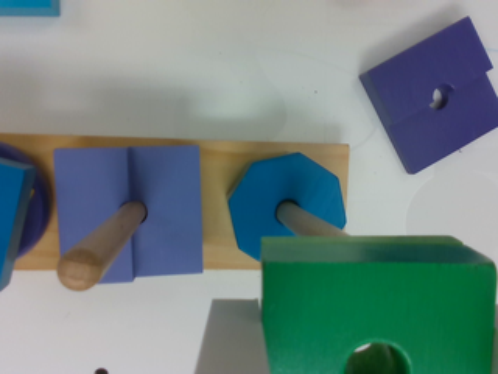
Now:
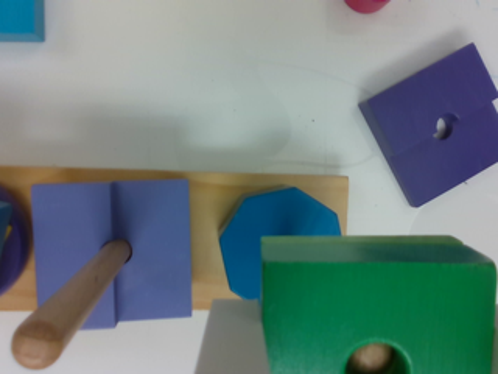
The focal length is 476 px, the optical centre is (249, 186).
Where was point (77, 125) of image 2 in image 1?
[91, 96]
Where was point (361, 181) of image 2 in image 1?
[361, 150]
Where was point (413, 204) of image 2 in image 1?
[409, 172]
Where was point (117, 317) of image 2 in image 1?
[134, 272]
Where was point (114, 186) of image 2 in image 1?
[130, 151]
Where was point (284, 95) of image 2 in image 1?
[288, 68]
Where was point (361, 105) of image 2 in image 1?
[362, 76]
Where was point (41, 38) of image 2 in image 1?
[57, 13]
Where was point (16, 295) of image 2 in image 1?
[38, 255]
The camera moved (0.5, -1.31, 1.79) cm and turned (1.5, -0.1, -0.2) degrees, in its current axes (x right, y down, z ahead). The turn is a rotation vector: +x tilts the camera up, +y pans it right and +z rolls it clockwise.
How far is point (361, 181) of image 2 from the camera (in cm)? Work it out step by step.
Same point in image 1: (361, 150)
Lens distortion: small
Without the rotation = (361, 150) rotated by (-1.5, 0.1, 0.2) degrees = (362, 163)
Parallax in y = 163 - 181 = -18 px
Pixels from centre = 163 - 186 = -23 px
Depth = (focal length * move down - pixels from centre * move ahead) / parallax = (476 * (-1.31) - (-23) * 1.79) / (-18) = (-623.56 - (-41.17)) / (-18) = -582.39 / (-18) = 32.4 cm
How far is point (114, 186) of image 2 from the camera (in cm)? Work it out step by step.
Same point in image 1: (130, 151)
Lens distortion: small
Without the rotation = (130, 151) rotated by (-1.5, 0.1, 0.2) degrees = (131, 163)
Parallax in y = 163 - 186 = -23 px
Pixels from centre = 163 - 186 = -23 px
Depth = (focal length * move down - pixels from centre * move ahead) / parallax = (476 * (-1.31) - (-23) * 1.79) / (-23) = (-623.56 - (-41.17)) / (-23) = -582.39 / (-23) = 25.3 cm
